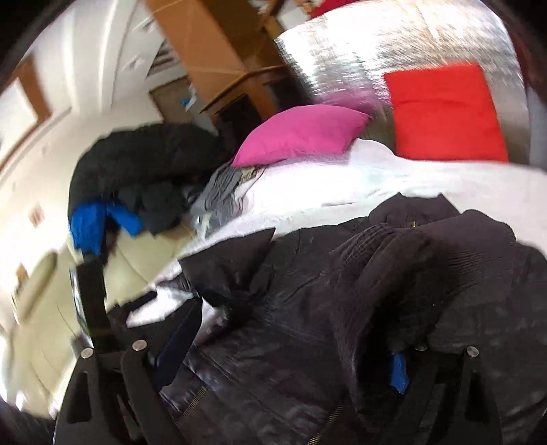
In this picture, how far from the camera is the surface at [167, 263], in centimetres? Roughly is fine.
68 cm
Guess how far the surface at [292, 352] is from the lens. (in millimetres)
239 mm
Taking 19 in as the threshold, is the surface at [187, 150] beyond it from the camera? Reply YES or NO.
YES
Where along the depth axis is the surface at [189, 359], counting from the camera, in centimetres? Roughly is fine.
28 cm
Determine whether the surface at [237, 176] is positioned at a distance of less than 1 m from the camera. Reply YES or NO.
YES
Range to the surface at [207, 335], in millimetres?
310 mm
